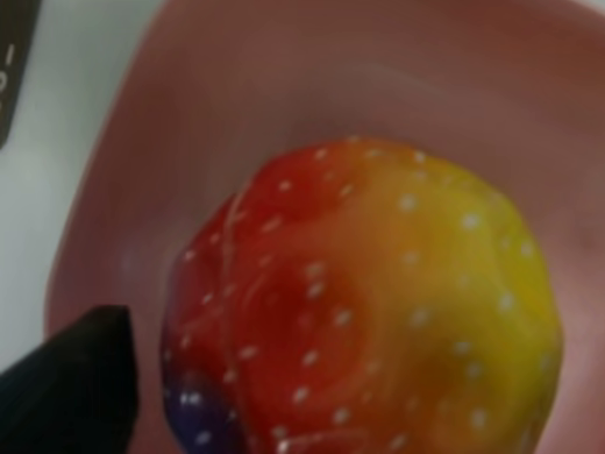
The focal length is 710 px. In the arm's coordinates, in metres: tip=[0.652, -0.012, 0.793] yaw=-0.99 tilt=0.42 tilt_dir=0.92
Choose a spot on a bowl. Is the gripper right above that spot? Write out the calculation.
Bowl: pixel (547, 93)
Going straight down, the gripper lands at: (389, 351)
Error right in the image: about 0.029 m
Error up in the image: about 0.046 m
Image right, in the arm's axes = (cos(yaw), sin(yaw)) = (cos(-0.99), sin(-0.99)) = (0.549, -0.836)
Image up, in the arm's axes = (-sin(yaw), cos(yaw)) = (0.836, 0.549)
Move = error right * image right + error up * image up = 0.029 * (0.549, -0.836) + 0.046 * (0.836, 0.549) = (0.054, 0.001) m
Goal = tip + move = (0.652, -0.012) + (0.054, 0.001) = (0.706, -0.011) m
Length of the move = sqrt(0.054^2 + 0.001^2) = 0.054 m
Lined up (within 0.02 m)? 0.054 >= 0.02, so no
